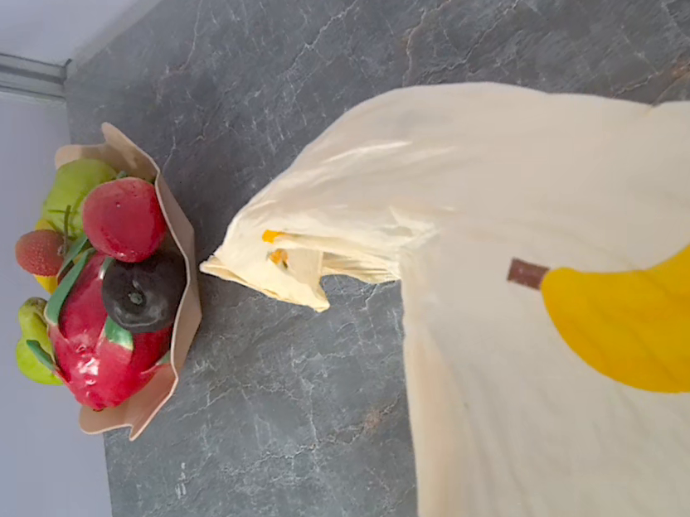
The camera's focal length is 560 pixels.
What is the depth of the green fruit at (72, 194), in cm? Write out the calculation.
True span ≈ 6.3 cm
Endpoints: (52, 227), (95, 159)
Span in pixels = √((95 − 52)² + (227 − 159)²) = 80 px
Distance from the camera = focal length × true span ÷ span in pixels = 560 × 6.3 ÷ 80 = 44.1 cm
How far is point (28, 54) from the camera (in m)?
0.63
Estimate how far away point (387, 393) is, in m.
0.38
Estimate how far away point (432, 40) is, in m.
0.34
